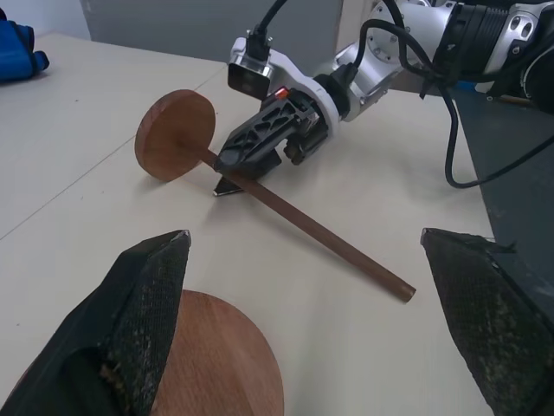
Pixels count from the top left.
Q1. Which sits in front relative to the camera, pixel column 267, row 78 or pixel column 268, row 365?
A1. pixel column 268, row 365

Q2. How do pixel column 269, row 354 and pixel column 106, row 146 compare, which is closer to the camera?
A2. pixel column 269, row 354

Q3. dist pixel column 267, row 78 to pixel column 337, row 370 (mm)?
A3. 226

Q4. What is the depth value of pixel column 162, row 269 (mm)?
A4. 79

Q5. Any idea how far pixel column 268, row 365 is from pixel column 501, row 24 (mm)?
A5. 292

